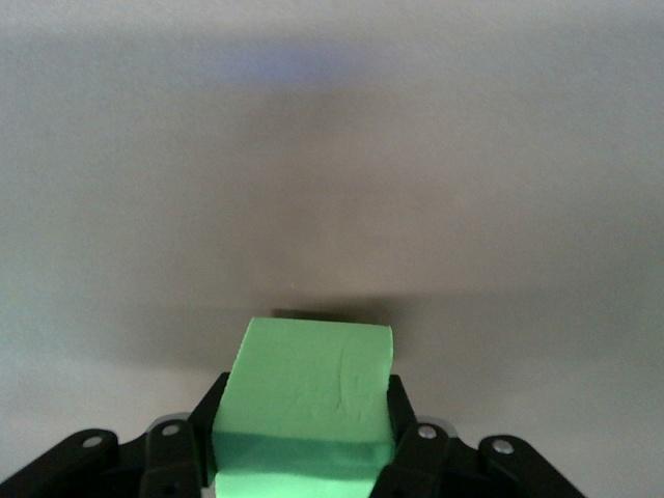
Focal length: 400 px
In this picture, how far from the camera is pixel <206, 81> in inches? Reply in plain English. Relative to the camera, pixel <206, 81> sits at a depth of 4.9 inches.
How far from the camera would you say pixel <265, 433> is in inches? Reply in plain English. Measured from the camera, pixel <265, 433> is 4.7 inches away.
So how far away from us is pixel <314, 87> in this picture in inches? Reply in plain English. As far as I can tell, pixel <314, 87> is 4.8 inches from the camera.
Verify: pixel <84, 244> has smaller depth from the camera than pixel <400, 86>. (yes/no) No
